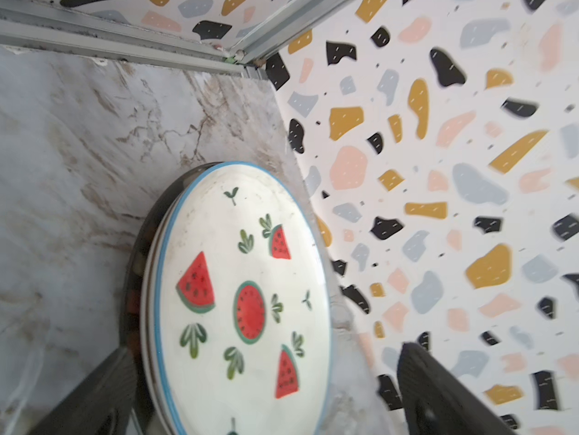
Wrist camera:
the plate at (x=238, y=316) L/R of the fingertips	Left.
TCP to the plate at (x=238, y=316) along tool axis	10 centimeters.
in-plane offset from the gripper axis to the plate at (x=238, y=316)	2 centimeters to the left, then 9 centimeters down.
